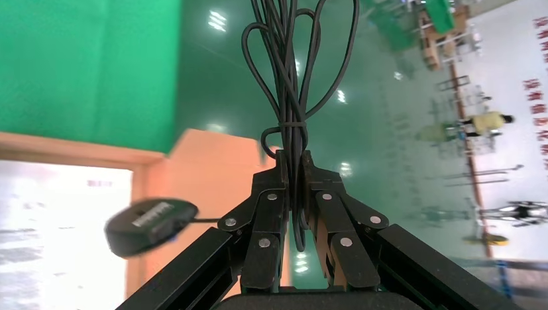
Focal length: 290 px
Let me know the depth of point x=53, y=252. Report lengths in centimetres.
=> Approx. 31.9 centimetres.
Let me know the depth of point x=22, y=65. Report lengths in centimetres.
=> Approx. 33.0 centimetres.
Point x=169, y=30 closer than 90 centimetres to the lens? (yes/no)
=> Yes.
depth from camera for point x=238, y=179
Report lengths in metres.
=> Approx. 0.453 metres.
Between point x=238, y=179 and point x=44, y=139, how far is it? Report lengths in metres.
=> Approx. 0.247 metres.
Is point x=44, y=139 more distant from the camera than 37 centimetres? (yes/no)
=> No.
